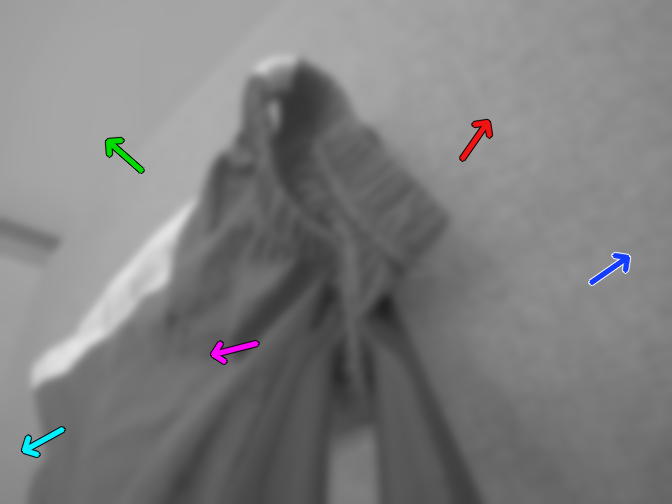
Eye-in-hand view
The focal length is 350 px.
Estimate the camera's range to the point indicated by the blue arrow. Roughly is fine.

4 inches.

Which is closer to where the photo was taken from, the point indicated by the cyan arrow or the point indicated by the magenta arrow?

The point indicated by the magenta arrow.

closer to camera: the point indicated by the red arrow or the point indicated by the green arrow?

The point indicated by the red arrow.

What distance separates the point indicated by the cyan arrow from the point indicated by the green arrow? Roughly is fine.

28 inches.

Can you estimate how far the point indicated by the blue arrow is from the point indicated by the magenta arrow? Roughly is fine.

6 inches.

